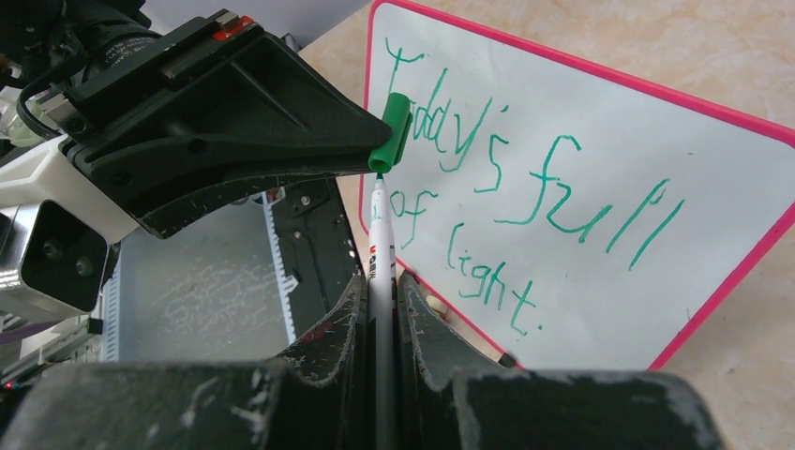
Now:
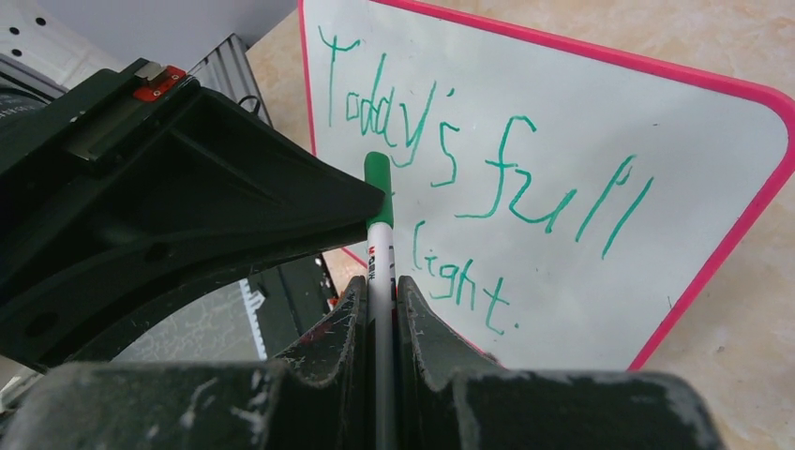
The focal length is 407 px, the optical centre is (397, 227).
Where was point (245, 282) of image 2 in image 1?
[280, 266]
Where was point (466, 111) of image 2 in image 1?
[517, 126]
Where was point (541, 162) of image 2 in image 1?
[581, 178]
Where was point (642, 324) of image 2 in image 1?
[660, 333]
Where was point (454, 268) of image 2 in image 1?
[486, 269]
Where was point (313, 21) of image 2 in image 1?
[381, 32]
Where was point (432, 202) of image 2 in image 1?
[473, 206]
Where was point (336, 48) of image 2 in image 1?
[399, 58]
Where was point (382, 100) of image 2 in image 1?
[438, 110]
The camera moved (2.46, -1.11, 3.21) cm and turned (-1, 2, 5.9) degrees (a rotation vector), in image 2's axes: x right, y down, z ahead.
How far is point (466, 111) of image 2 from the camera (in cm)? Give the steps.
Match in image 1: (517, 126)
Lens distortion: small
Without the rotation = (517, 126) rotated by (1, -2, -5.9) degrees = (491, 108)
Parallax in x = 491 - 466 = 25 px
Pixels from centre = 491 - 397 = 94 px
Depth = (focal length * move right - pixels from centre * move ahead) / parallax = (407 * 2.46 - 94 * 3.21) / 25 = (1001.22 - 301.74) / 25 = 699.48 / 25 = 28.0 cm
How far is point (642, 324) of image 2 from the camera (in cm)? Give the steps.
Match in image 1: (660, 333)
Lens distortion: small
Without the rotation = (660, 333) rotated by (1, -2, -5.9) degrees = (648, 297)
Parallax in y = 297 - 324 = -27 px
Pixels from centre = 297 - 227 = 70 px
Depth = (focal length * move down - pixels from centre * move ahead) / parallax = (407 * (-1.11) - 70 * 3.21) / (-27) = (-451.77 - 224.7) / (-27) = -676.47 / (-27) = 25.1 cm
